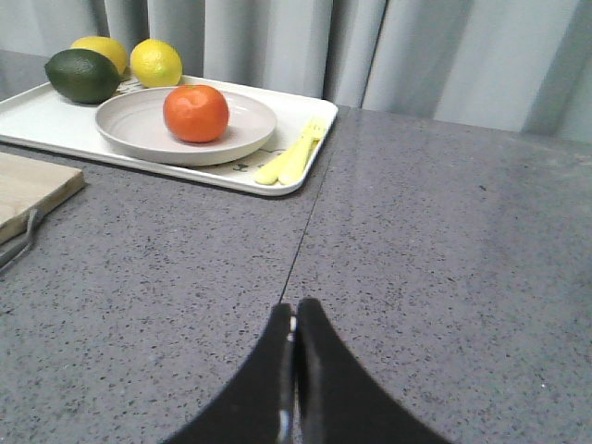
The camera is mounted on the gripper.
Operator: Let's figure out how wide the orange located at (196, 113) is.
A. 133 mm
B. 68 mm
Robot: B
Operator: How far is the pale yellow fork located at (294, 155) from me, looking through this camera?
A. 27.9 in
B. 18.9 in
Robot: B
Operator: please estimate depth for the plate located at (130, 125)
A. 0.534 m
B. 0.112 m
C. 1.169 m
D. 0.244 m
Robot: A
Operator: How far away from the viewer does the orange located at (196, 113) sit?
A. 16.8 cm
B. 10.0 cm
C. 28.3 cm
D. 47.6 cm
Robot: D
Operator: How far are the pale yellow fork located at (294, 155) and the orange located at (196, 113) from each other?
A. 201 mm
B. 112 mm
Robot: B
